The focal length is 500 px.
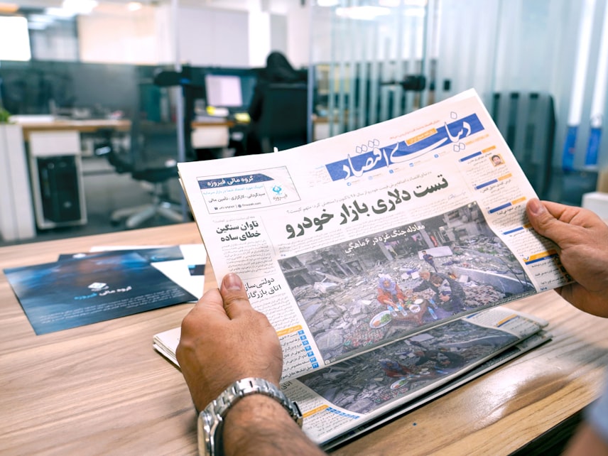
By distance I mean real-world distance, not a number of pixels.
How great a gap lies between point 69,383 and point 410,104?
273cm

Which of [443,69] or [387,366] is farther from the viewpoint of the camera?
[443,69]

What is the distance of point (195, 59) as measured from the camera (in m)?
7.55

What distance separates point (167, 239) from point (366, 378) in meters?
0.61

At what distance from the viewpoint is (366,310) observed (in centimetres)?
50

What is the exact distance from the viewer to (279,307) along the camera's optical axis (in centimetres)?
48

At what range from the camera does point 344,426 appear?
1.34ft

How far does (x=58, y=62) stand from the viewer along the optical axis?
12.8 feet

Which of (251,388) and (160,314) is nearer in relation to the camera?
(251,388)

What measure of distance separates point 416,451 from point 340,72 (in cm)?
321

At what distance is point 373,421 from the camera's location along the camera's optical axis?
0.43 m

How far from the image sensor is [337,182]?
56 centimetres

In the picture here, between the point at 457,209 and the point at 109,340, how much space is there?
0.44 metres

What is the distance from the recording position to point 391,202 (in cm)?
57

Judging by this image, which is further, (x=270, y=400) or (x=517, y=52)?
(x=517, y=52)

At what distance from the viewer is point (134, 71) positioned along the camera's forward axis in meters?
4.01

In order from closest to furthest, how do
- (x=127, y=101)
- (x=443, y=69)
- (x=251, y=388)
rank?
(x=251, y=388) < (x=443, y=69) < (x=127, y=101)

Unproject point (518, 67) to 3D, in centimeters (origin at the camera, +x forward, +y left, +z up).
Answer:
(226, -99, 74)

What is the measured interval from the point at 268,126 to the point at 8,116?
69.3 inches

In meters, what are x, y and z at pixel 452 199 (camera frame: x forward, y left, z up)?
(0.59, -0.18, 0.03)

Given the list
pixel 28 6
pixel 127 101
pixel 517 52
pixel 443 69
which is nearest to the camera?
pixel 517 52

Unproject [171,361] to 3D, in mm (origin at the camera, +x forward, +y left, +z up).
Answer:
(537, 142, -143)

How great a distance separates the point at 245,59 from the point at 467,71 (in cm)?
588
